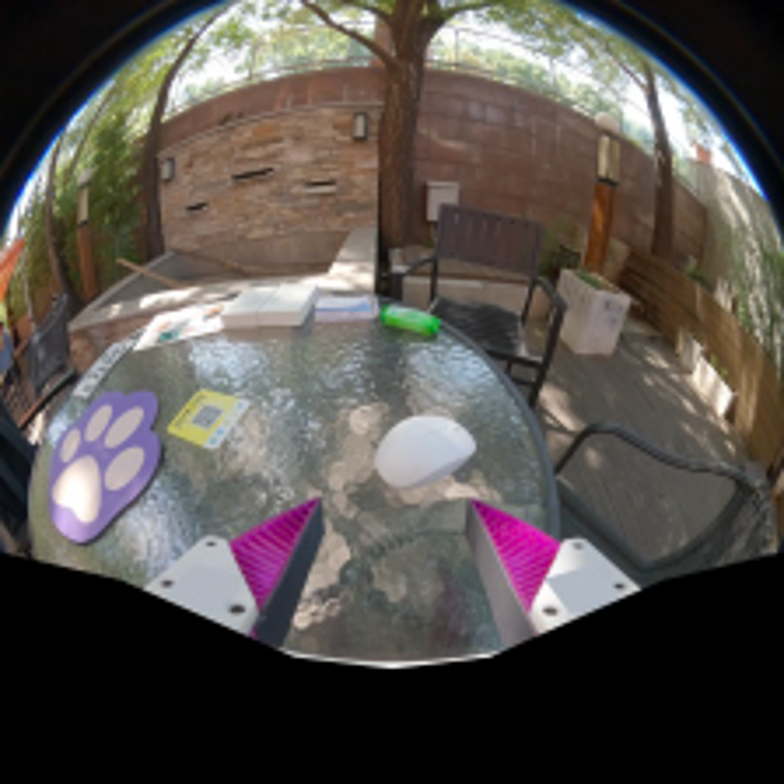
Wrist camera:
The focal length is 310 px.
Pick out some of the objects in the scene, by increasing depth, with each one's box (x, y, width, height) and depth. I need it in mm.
1. white computer mouse: [374, 416, 102, 74]; 252 mm
2. yellow card: [168, 388, 80, 60]; 307 mm
3. green bottle: [382, 304, 59, 32]; 463 mm
4. white box: [224, 284, 94, 45]; 484 mm
5. black metal chair: [392, 206, 175, 200]; 1193 mm
6. white box: [556, 270, 74, 84]; 1749 mm
7. white box: [427, 182, 31, 38]; 2581 mm

